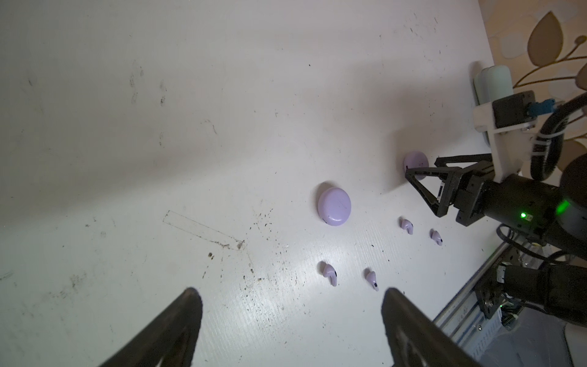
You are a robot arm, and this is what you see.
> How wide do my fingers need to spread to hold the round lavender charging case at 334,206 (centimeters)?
about 5.0 cm
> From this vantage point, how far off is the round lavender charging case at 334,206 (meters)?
about 0.273 m
